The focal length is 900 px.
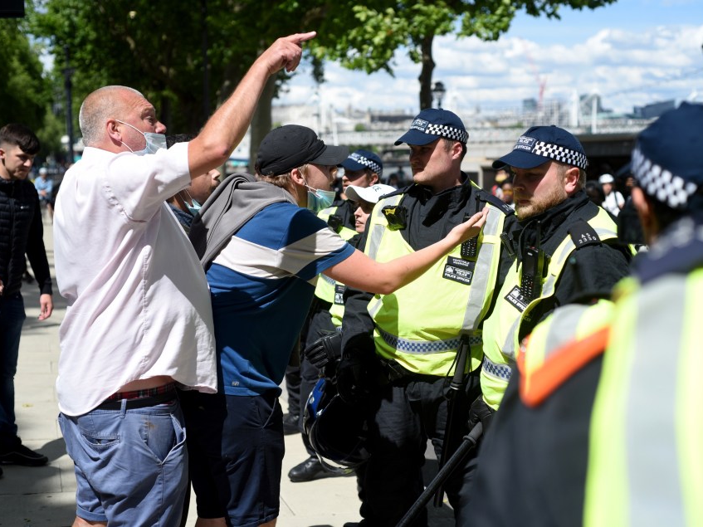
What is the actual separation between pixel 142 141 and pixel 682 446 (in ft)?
7.84

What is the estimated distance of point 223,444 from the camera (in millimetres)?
3180

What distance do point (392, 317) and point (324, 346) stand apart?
1.69ft

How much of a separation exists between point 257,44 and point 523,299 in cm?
2031

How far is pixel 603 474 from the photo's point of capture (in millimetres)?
1153

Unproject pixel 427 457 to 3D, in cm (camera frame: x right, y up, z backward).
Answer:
(55, -140, -648)

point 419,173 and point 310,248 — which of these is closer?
point 310,248

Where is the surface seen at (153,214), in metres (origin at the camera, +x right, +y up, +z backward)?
(-0.60, 0.15, -2.76)

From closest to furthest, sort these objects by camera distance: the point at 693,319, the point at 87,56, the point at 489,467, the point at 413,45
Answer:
the point at 693,319 → the point at 489,467 → the point at 413,45 → the point at 87,56

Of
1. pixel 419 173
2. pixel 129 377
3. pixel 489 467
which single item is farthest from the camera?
pixel 419 173

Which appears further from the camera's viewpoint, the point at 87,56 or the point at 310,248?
the point at 87,56

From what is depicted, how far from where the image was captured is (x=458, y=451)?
3.26 meters

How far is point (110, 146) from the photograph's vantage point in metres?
3.00

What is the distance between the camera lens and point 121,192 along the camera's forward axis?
271 cm

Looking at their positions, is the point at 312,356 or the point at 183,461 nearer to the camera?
the point at 183,461

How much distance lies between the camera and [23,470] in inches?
231

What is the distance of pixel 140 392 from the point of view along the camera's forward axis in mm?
2922

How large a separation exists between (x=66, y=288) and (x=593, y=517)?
7.21 ft

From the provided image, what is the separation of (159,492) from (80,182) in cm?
102

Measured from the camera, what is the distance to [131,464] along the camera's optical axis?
9.43ft

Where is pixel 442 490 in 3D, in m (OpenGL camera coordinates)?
(0.40, -0.99, -3.94)

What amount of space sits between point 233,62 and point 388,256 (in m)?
24.2

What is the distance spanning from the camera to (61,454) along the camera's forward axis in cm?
622
